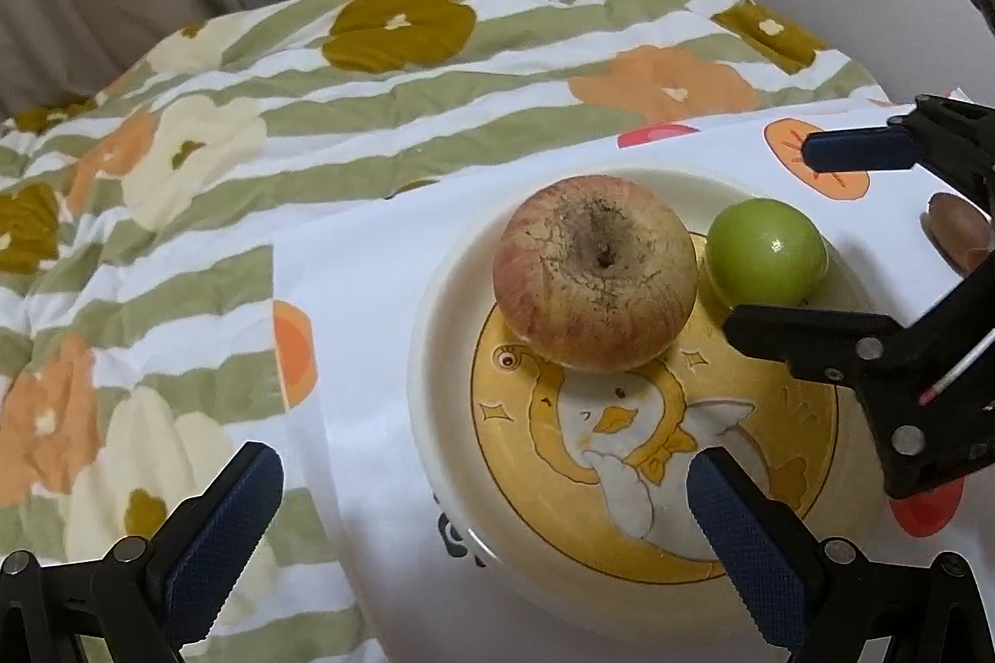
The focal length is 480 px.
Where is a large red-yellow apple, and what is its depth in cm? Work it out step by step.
Location: (596, 264)
Endpoints: (503, 236), (690, 311)
Size in the image = √((690 − 503)² + (311 − 236)²) = 201 px
Real size ≈ 6.6 cm
Distance = focal length × real size ÷ size in the image = 480 × 6.6 ÷ 201 = 15.8 cm
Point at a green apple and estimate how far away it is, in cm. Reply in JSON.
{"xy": [764, 250], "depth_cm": 15.8}
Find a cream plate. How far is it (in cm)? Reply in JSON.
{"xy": [530, 451], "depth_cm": 16.9}
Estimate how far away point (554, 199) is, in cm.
15.1
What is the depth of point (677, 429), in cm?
16.9
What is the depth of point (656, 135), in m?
0.288
